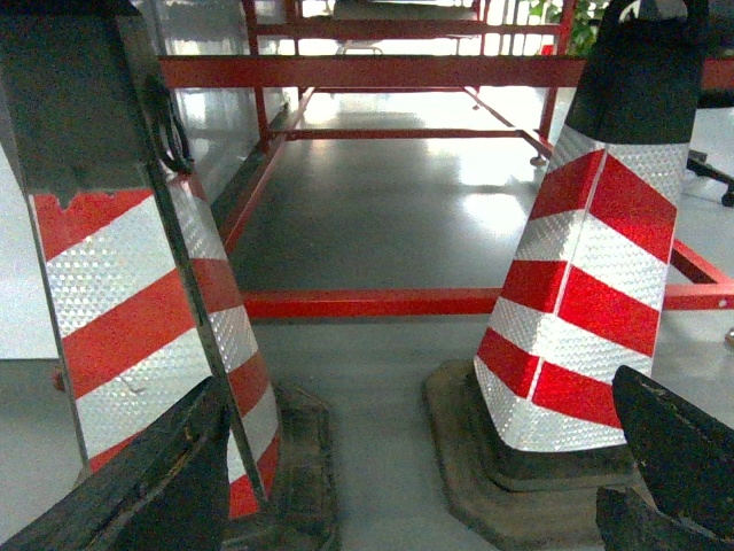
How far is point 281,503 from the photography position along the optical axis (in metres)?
0.61

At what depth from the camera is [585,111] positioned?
0.51 m

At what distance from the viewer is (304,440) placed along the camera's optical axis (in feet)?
2.34

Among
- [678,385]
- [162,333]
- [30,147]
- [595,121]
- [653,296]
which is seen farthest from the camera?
[678,385]

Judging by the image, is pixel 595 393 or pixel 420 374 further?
pixel 420 374

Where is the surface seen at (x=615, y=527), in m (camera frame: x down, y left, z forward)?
(0.050, -0.049, 0.095)

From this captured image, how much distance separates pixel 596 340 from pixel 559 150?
0.24 meters

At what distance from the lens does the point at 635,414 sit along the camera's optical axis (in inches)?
3.82

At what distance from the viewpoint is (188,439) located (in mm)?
83

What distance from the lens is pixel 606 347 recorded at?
1.904 ft

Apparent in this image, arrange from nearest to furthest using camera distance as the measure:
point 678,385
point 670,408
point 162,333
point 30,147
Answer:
1. point 670,408
2. point 30,147
3. point 162,333
4. point 678,385

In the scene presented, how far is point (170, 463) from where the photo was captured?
0.253 feet

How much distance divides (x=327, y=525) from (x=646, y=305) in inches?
19.30

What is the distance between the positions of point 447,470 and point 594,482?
21.0 cm

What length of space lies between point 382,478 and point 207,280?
0.44m

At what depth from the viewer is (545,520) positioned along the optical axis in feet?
2.08

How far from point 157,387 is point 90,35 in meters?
0.31

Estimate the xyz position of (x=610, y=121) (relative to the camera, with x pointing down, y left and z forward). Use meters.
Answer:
(-0.170, -0.239, 0.474)

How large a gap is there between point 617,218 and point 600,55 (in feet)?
0.57

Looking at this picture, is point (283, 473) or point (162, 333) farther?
point (283, 473)

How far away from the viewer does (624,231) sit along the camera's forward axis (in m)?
0.52

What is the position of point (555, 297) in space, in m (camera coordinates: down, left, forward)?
(0.014, -0.213, 0.555)

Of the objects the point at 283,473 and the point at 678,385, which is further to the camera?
the point at 678,385
